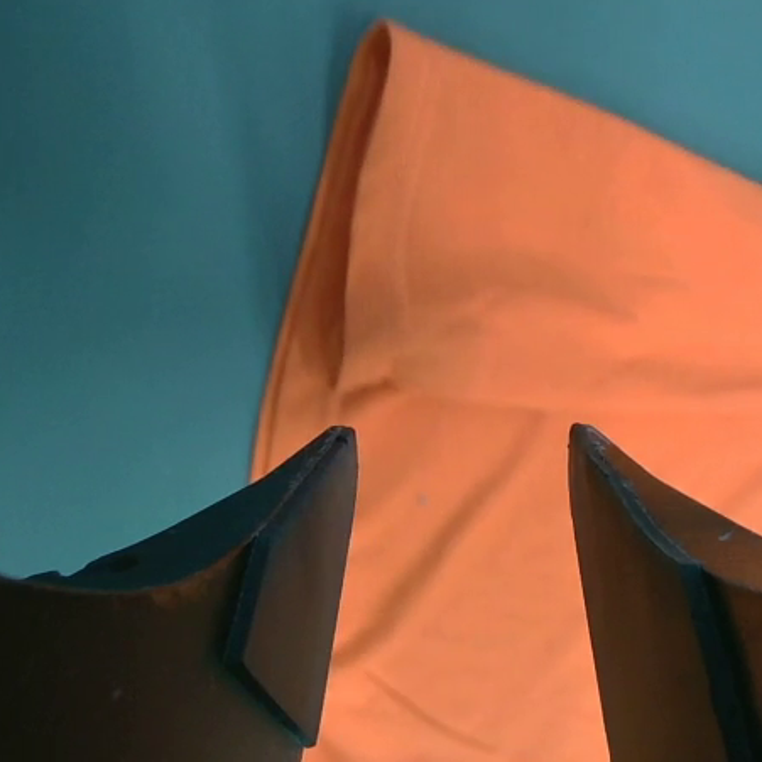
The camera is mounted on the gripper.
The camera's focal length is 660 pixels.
[INFO] measured depth of the orange fabric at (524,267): 211 millimeters.
[INFO] the orange fabric left-right relation to gripper: Right.
